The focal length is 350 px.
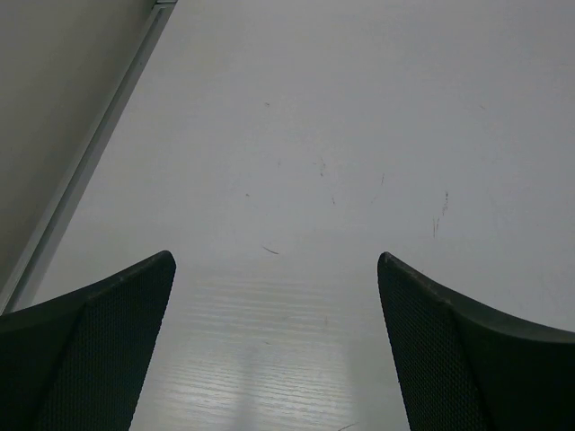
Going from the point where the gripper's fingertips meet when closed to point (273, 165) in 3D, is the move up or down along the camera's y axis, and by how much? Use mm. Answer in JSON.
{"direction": "up", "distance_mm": 63}

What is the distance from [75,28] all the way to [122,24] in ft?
0.299

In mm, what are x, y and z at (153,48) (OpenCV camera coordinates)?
(-164, -208, 426)

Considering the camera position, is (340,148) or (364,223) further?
(340,148)

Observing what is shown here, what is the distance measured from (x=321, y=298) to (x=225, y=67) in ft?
0.916

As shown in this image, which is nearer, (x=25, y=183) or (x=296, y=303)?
(x=296, y=303)

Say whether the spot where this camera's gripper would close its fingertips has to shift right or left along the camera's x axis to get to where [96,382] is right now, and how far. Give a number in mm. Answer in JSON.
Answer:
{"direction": "left", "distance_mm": 45}

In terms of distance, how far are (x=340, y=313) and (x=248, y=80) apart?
262mm

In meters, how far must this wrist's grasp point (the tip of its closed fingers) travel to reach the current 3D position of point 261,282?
0.106

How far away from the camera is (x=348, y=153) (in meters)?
0.311

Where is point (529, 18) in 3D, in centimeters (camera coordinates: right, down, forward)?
(27.9, -23.1, 40.3)

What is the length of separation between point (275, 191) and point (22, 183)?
23.5 cm

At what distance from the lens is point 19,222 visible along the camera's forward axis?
0.314 meters

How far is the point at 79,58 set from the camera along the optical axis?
0.389m

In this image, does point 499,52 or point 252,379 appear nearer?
point 252,379

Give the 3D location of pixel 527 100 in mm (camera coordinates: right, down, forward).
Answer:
(229, -113, 332)

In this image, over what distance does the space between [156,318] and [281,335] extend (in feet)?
0.372

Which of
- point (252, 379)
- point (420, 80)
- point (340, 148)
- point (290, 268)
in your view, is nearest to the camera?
point (252, 379)

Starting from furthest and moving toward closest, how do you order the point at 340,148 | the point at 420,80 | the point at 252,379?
the point at 420,80 → the point at 340,148 → the point at 252,379

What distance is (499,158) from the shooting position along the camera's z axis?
0.974ft

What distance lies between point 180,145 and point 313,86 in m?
0.147

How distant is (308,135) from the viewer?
0.325 meters

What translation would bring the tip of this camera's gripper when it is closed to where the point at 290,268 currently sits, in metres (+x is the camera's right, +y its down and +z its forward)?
(0.008, 0.019, 0.106)

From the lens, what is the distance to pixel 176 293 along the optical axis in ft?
0.822

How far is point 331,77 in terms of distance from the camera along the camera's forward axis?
0.366 metres

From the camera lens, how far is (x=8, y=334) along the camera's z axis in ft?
0.214

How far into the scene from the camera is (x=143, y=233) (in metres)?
0.278
